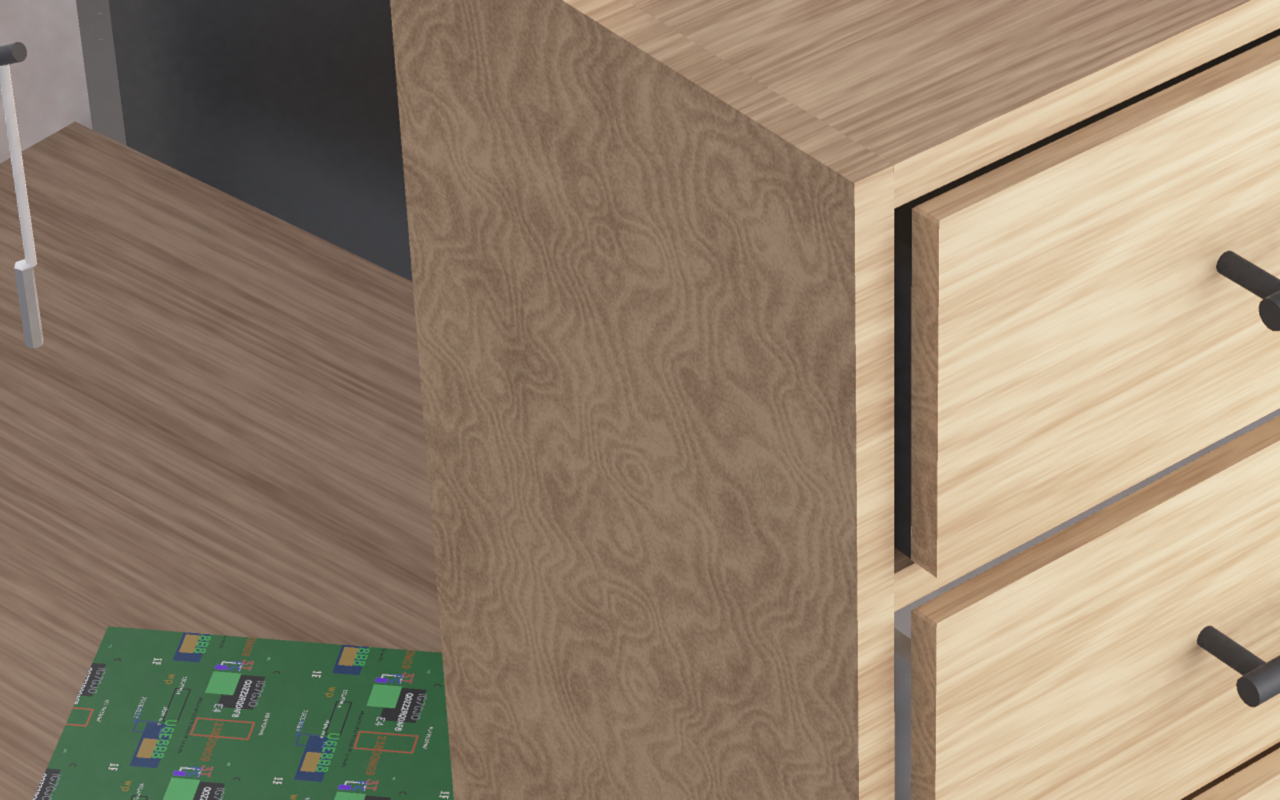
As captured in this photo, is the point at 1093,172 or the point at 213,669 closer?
the point at 1093,172

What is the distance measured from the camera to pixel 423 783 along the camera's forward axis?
1.905 m

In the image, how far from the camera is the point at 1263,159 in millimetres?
1301

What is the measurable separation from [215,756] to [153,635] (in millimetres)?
97

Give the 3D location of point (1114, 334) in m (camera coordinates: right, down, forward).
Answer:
(0.145, -0.020, 1.293)

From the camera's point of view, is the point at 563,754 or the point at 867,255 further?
the point at 563,754

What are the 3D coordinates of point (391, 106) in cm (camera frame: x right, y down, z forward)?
(-13.5, -15.9, 229.7)

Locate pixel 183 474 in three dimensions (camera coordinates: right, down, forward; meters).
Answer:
(-0.230, 0.037, 2.133)

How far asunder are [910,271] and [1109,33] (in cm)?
9.8

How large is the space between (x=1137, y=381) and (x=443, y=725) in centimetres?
69.0

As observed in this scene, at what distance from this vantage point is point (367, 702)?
76.90 inches

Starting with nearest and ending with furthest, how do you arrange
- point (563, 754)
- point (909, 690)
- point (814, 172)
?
point (814, 172)
point (909, 690)
point (563, 754)

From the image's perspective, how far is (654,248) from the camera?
4.293ft

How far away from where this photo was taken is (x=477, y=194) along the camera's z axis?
1386 mm

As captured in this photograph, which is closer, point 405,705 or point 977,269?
point 977,269

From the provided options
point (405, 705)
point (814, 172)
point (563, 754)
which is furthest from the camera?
point (405, 705)

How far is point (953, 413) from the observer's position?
4.138 feet

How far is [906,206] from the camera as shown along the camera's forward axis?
4.795 ft

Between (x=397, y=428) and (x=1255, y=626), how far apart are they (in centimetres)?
81.7

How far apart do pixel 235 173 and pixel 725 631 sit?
111.0 cm

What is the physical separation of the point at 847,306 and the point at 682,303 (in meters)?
0.089

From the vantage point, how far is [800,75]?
125.5 centimetres

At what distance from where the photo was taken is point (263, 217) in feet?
7.631
